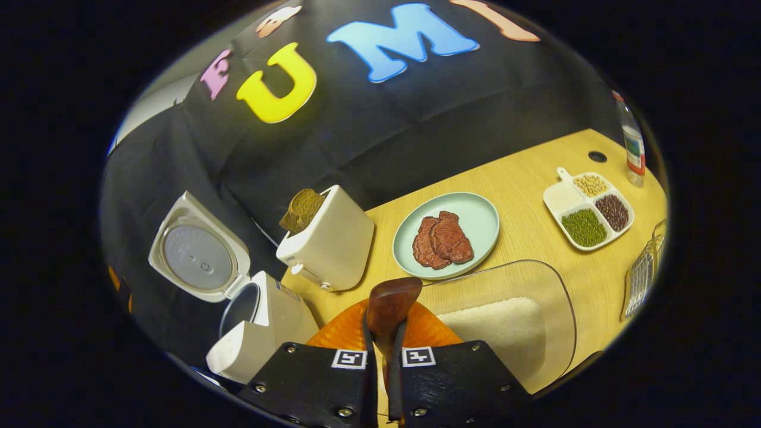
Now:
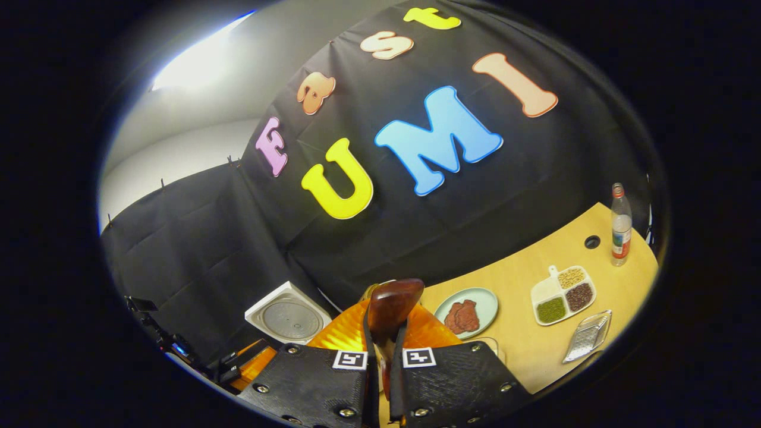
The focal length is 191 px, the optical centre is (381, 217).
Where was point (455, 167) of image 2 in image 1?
[421, 57]
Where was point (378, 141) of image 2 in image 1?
[331, 39]
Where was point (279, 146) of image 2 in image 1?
[223, 70]
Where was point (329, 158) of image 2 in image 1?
[271, 62]
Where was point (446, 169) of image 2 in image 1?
[409, 58]
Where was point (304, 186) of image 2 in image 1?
[238, 96]
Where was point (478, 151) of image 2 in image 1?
[450, 48]
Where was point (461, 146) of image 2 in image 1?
[430, 42]
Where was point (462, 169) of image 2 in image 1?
[429, 59]
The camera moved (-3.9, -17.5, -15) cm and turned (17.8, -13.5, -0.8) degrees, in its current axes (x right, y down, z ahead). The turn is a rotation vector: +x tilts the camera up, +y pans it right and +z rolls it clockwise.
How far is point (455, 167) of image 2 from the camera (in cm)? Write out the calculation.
Match in image 1: (421, 57)
Lens distortion: too large to triangulate
Depth by eye ≈ 55.2 cm
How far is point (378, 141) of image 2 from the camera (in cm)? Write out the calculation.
Match in image 1: (331, 39)
Lens distortion: too large to triangulate
Depth by eye ≈ 61.6 cm
